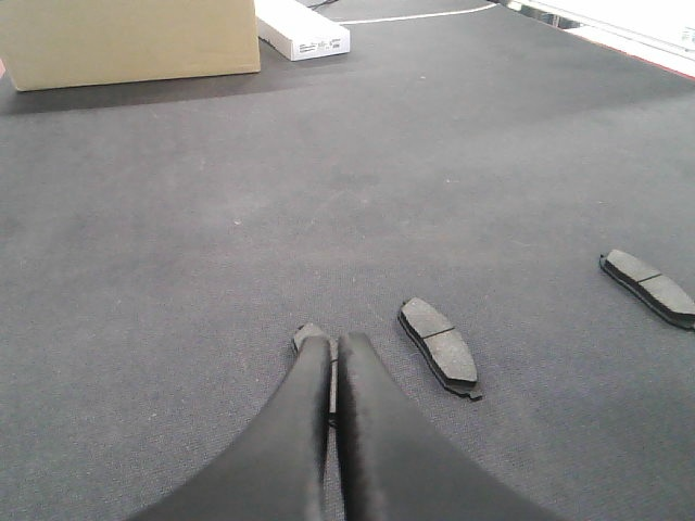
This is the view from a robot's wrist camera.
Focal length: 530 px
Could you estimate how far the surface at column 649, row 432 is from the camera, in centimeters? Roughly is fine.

38 centimeters

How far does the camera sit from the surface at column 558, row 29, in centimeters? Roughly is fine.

129 centimeters

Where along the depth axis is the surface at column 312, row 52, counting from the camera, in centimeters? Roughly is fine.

113 centimeters

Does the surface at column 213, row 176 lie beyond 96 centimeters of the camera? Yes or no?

no

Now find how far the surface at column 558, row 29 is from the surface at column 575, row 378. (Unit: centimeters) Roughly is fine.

111 centimeters

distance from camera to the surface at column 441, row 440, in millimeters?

76 millimeters

